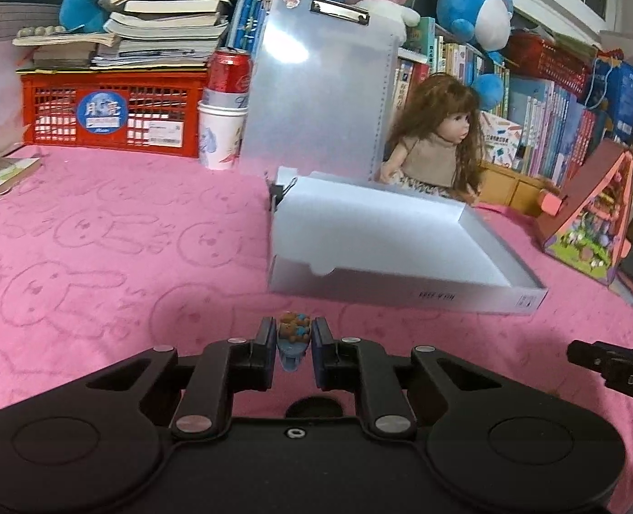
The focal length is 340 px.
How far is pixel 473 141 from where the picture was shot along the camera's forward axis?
1.667ft

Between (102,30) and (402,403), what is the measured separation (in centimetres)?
65.9

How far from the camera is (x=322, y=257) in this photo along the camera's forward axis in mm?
327

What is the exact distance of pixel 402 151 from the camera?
52.0 centimetres

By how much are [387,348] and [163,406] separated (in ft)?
0.645

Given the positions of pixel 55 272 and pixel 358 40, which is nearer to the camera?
pixel 55 272

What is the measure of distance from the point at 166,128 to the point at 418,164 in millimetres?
416

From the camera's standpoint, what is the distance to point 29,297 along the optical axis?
0.617 feet

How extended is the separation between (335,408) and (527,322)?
254 mm

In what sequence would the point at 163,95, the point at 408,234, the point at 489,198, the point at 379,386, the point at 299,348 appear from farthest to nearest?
the point at 489,198 > the point at 163,95 > the point at 408,234 > the point at 299,348 > the point at 379,386

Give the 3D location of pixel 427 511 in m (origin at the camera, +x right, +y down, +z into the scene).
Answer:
(0.018, 0.039, 0.039)

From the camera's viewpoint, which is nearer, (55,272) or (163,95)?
(55,272)

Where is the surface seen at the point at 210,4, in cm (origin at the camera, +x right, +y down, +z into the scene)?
(-15.2, -37.3, 38.2)

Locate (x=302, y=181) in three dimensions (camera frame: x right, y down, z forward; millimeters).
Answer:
(-19, -102, 448)

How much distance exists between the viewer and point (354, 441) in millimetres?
57

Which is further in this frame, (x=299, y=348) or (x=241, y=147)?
(x=241, y=147)

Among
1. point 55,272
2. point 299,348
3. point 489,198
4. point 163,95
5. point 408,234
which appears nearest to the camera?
point 299,348

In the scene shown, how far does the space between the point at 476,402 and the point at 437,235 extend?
1.310 ft

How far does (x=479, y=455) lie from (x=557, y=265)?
573 mm

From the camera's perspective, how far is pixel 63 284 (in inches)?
8.31

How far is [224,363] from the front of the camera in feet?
0.282

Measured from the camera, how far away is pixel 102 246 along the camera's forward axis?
0.264m

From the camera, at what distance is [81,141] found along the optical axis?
46.8 centimetres
